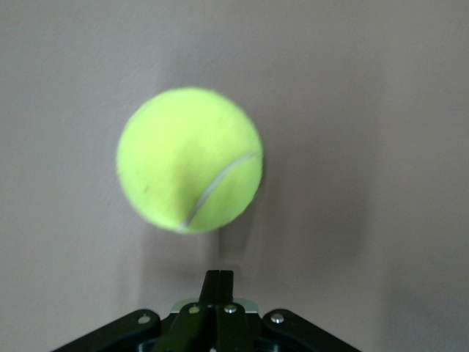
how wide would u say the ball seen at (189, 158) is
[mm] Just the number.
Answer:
70
